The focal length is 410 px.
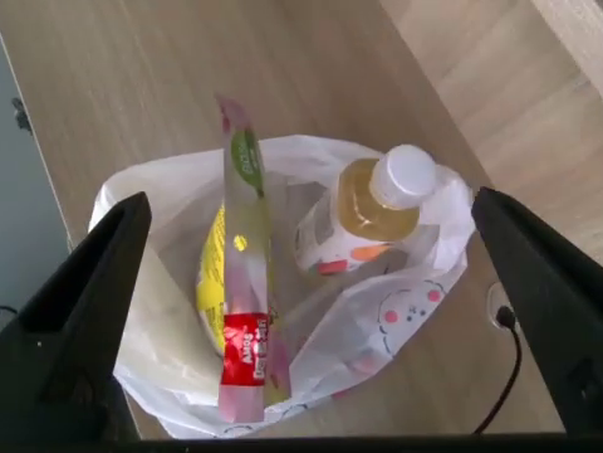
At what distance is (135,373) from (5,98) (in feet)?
3.655

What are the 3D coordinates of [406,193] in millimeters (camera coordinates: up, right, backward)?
(22, 69, -277)

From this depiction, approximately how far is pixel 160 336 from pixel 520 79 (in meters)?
0.420

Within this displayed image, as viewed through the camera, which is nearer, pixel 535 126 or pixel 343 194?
pixel 343 194

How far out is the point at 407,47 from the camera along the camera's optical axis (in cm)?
53.7

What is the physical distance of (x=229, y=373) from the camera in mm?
179

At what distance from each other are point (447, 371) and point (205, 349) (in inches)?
9.79

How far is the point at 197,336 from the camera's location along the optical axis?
1.067 ft

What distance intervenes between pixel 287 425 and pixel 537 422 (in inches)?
10.31

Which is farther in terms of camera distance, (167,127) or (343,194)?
(167,127)

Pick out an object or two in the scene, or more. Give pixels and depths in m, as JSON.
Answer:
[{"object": "capped bottle", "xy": [372, 206], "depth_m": 0.295}, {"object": "shopping bag", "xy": [392, 334], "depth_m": 0.375}, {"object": "yellow-green pouch", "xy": [211, 283], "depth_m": 0.309}]

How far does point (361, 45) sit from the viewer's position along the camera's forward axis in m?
0.549

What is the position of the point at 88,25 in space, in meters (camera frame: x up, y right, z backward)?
(0.228, -0.243, -0.449)

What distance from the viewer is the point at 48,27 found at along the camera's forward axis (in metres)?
0.434

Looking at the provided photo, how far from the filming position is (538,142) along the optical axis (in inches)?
17.18

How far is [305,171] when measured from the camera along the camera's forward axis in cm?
41.0

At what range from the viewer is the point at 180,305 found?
32.9cm
